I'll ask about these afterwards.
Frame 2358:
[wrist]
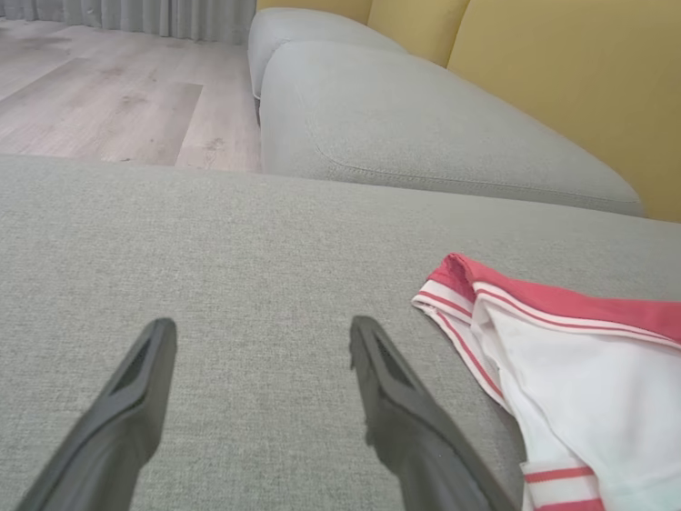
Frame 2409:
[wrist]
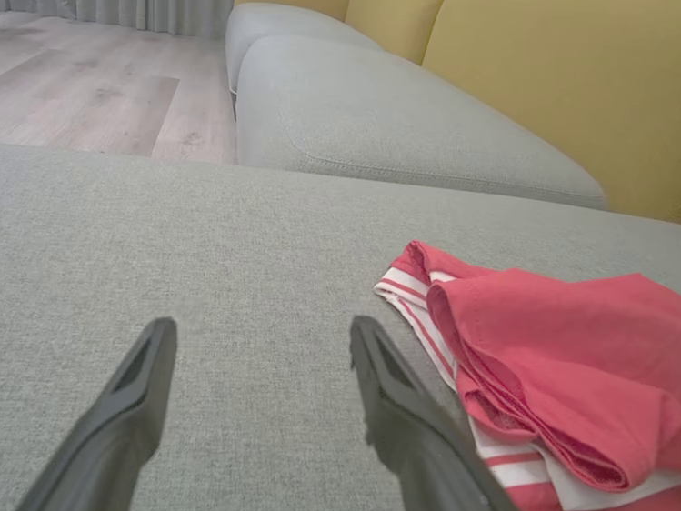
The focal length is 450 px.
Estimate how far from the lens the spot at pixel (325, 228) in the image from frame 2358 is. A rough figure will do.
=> 35 cm.
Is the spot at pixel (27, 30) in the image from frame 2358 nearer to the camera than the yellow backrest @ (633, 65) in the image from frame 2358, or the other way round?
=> The yellow backrest @ (633, 65) in the image from frame 2358.
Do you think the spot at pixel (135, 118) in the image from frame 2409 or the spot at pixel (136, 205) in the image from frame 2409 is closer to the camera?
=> The spot at pixel (136, 205) in the image from frame 2409.
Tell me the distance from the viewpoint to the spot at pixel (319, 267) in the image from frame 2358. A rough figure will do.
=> 30 cm.
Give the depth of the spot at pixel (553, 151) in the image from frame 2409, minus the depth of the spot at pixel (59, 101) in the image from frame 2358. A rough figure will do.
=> -76 cm.
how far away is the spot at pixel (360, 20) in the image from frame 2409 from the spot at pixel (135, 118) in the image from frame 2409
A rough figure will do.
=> 129 cm.
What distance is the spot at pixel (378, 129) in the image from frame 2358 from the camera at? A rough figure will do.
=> 72 cm.
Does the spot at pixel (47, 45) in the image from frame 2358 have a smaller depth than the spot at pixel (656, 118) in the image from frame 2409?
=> No.
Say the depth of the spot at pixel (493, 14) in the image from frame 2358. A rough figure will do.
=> 140 cm.
